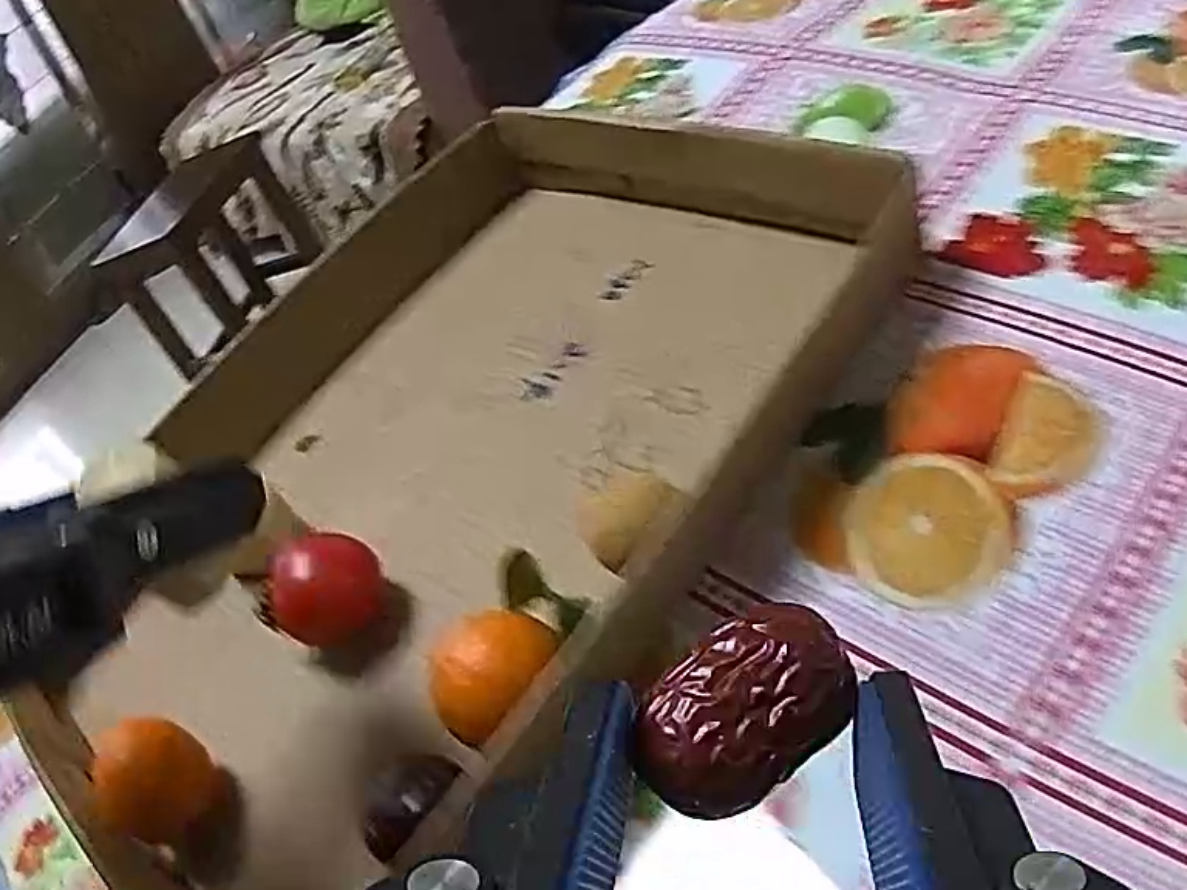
In a left-right mirrored copy of the photo, which side of the wrinkled dark red date is the tomato near [322, 587] on, right or left?
right
Copying the photo's arrangement of the tomato near [322, 587] and the wrinkled dark red date onto a shelf, which side would the wrinkled dark red date occupy, right or left?
right
If a depth map placed the wrinkled dark red date at the distance where the tomato near [322, 587] really is, would the mapped distance for the wrinkled dark red date be too high or too low?
too high
If this were one lens of a stereo pair, which would show the larger disparity between left and right images: the wrinkled dark red date or the tomato near [322, 587]?
the wrinkled dark red date
